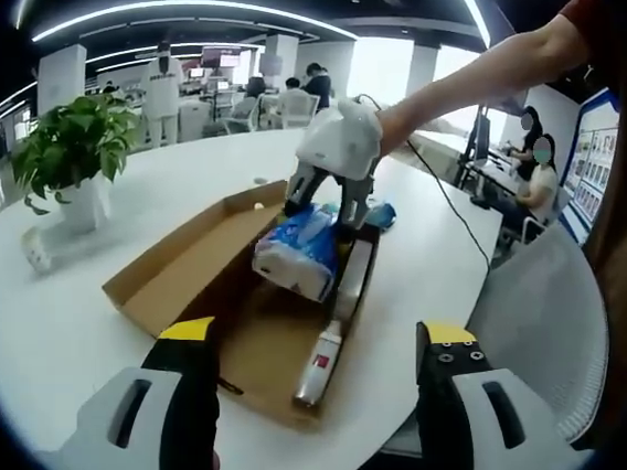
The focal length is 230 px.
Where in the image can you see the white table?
[82, 334]

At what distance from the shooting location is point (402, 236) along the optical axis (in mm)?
501

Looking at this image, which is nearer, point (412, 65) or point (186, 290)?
point (186, 290)

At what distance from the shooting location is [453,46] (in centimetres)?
309.5

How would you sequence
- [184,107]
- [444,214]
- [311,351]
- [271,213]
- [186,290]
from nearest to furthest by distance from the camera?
[186,290] < [311,351] < [271,213] < [444,214] < [184,107]

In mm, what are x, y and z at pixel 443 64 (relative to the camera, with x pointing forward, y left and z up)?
(3463, -2831, 3647)

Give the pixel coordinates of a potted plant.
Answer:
(70, 151)

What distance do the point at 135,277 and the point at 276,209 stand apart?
250 mm

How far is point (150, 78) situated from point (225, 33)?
4478 mm

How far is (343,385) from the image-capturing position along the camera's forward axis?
0.767ft

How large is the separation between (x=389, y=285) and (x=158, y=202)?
552mm

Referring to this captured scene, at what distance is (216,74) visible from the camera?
8.688 feet

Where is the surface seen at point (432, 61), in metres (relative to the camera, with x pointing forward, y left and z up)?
(3.579, -2.631, 3.780)

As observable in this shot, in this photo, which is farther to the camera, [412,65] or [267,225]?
[412,65]

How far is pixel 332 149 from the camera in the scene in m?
0.206

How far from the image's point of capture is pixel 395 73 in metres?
4.251

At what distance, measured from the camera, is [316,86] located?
9.388 feet

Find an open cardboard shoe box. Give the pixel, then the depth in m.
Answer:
(187,273), 0.264 m

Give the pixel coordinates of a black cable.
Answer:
(452,206)

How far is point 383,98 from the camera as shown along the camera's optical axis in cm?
467.9

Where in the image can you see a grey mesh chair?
(546,300)

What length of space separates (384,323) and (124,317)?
0.384 metres
